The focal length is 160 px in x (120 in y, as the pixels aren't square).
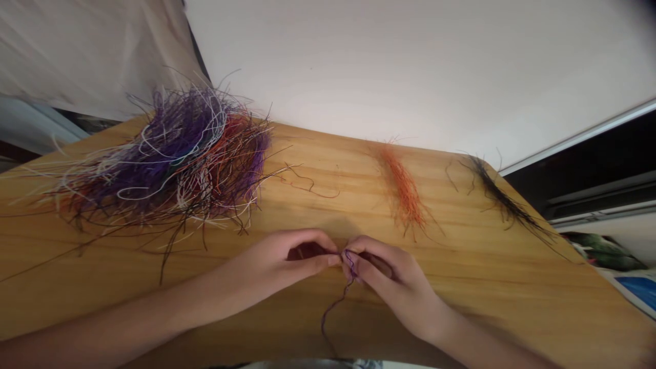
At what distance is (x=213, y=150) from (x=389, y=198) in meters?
0.311

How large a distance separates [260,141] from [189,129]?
0.344 feet

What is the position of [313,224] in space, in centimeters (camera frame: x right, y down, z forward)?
(-1.9, 7.5, 22.9)

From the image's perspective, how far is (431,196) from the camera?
12.39 inches

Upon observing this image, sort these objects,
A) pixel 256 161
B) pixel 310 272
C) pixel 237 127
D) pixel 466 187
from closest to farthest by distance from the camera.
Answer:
1. pixel 310 272
2. pixel 256 161
3. pixel 237 127
4. pixel 466 187

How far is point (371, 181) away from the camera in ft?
1.051

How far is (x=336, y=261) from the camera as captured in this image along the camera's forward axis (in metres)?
0.156

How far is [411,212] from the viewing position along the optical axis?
0.909ft

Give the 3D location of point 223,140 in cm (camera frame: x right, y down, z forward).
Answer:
(-17.1, -9.7, 26.4)

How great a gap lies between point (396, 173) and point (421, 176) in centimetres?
7.5

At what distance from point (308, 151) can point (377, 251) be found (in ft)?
0.906

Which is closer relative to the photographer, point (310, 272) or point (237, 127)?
point (310, 272)

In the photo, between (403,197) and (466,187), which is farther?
(466,187)

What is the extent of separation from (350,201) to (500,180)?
1.258ft

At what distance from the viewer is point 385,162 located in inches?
14.57

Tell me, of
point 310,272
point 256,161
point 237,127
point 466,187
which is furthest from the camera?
point 466,187

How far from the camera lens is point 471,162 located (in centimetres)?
41.7

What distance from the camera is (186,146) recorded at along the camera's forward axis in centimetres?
22.2

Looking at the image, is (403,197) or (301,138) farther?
(301,138)

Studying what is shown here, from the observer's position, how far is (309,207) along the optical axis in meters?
0.248

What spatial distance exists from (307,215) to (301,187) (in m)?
0.066

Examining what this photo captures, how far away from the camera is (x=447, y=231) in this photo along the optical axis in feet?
0.861

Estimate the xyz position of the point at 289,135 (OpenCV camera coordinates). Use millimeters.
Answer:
(-85, -150, 365)
